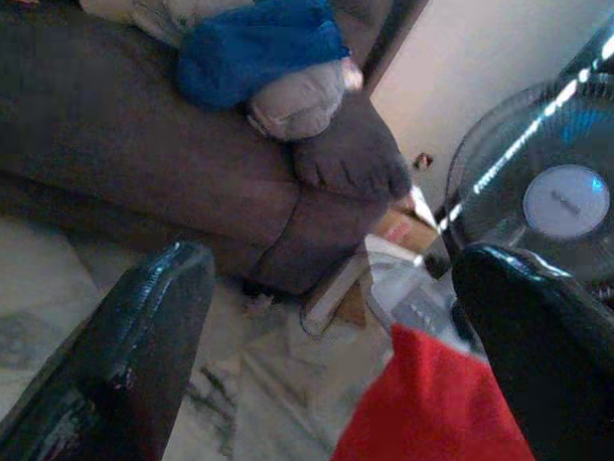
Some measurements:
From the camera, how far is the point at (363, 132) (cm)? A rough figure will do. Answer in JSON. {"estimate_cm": 91}
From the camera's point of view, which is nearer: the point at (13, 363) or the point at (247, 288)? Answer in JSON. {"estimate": "point at (13, 363)"}
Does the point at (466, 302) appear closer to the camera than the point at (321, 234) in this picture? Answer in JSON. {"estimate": true}
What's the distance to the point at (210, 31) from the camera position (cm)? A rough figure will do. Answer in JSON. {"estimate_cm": 81}
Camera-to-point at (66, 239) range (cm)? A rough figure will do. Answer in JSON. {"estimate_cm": 96}
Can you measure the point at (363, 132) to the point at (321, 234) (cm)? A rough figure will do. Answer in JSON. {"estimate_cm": 26}
